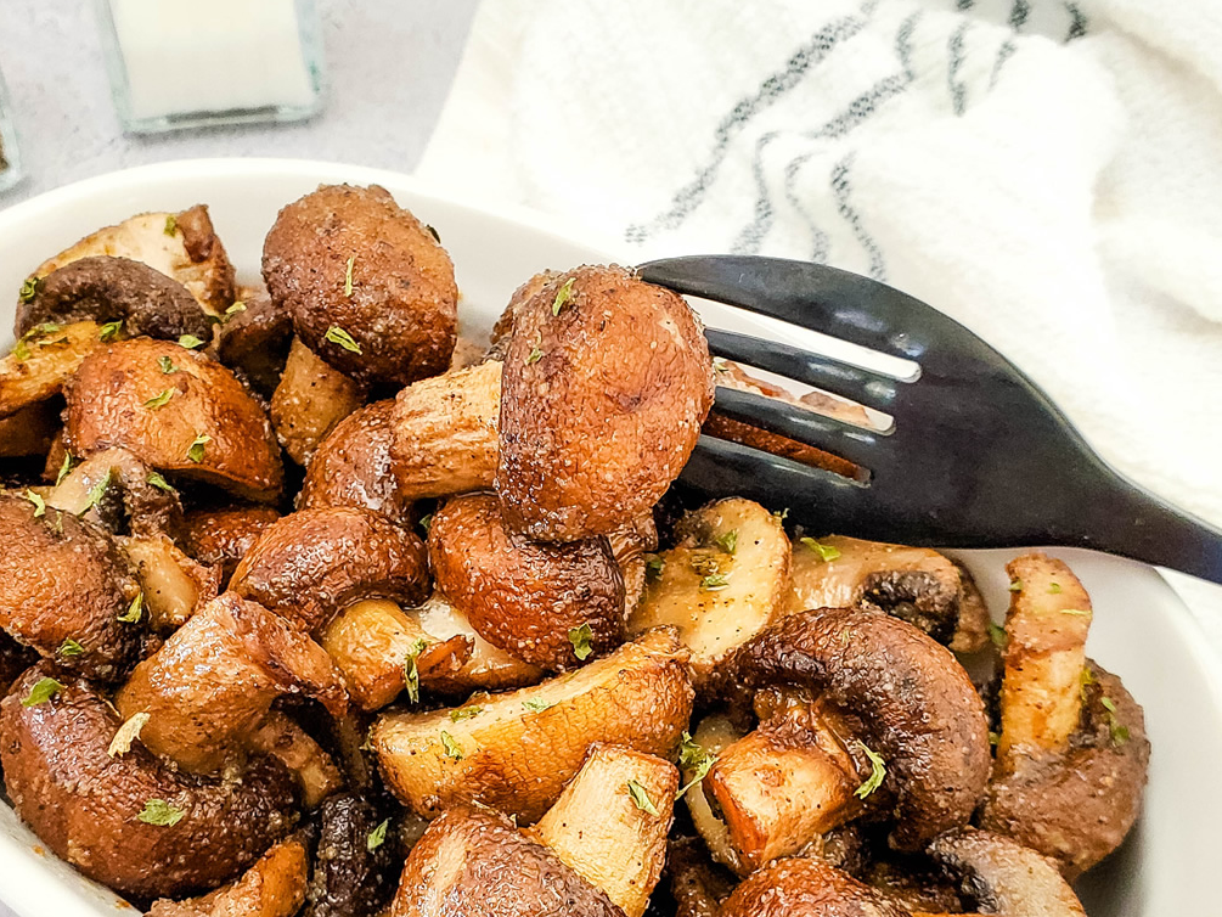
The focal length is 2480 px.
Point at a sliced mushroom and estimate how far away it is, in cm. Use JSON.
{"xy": [535, 732], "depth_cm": 30.8}
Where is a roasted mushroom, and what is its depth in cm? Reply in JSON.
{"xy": [1063, 730], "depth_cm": 32.6}
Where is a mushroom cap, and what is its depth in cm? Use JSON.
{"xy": [131, 787], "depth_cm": 30.6}
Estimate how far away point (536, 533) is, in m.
0.32
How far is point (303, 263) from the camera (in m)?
0.34
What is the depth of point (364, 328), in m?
0.34
